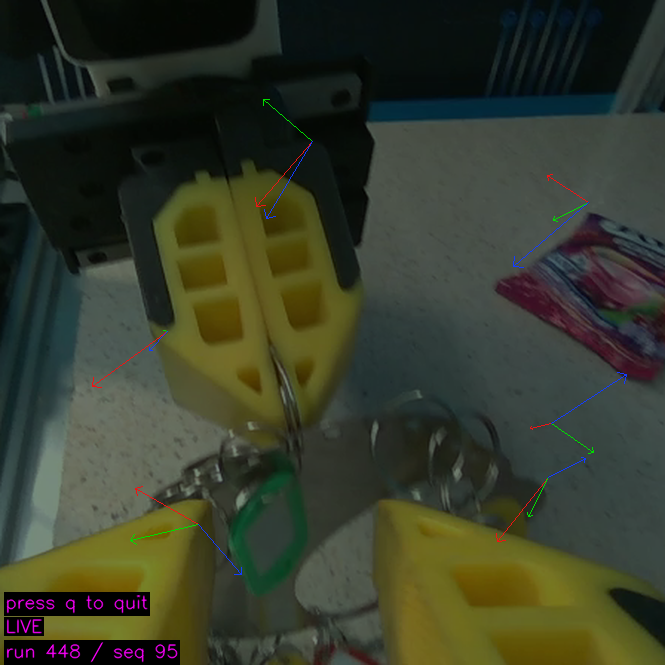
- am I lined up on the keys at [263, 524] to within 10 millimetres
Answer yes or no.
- no
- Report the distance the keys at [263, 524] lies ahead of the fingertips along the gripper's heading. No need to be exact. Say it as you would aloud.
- twenty-two millimetres
